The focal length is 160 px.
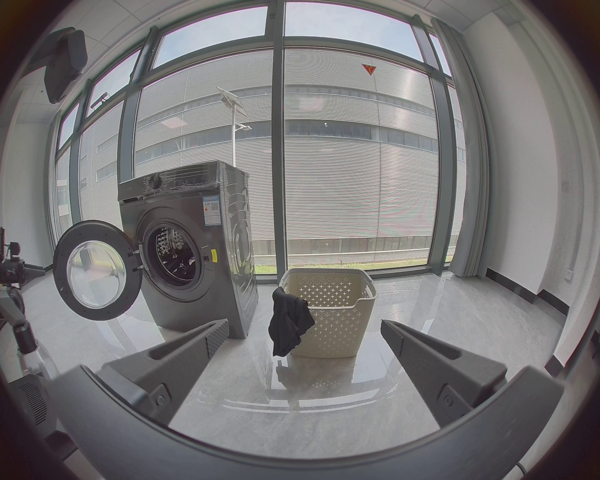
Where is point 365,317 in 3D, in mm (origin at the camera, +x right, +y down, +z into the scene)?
(244, 295, 549)

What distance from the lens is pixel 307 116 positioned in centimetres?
100.8

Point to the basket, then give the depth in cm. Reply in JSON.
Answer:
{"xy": [328, 309], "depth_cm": 54.5}

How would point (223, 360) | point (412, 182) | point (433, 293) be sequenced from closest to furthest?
1. point (223, 360)
2. point (433, 293)
3. point (412, 182)

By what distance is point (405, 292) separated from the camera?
3.555ft

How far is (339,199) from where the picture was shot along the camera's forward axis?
1.183m

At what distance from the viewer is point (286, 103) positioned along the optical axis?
3.190 ft

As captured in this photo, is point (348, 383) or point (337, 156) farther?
point (337, 156)

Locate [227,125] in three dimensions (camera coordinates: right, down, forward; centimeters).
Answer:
(-56.8, -88.7, 103.6)

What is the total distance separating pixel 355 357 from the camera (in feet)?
2.050

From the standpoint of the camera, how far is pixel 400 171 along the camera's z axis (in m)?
1.148

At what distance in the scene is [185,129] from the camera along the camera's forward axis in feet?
3.320

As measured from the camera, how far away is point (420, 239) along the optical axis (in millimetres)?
1326

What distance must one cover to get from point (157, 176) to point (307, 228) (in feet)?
3.224

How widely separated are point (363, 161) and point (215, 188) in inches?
41.82

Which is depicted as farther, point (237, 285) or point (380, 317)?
point (380, 317)

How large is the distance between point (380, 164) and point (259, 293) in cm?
136.9

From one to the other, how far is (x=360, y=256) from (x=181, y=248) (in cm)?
127.7
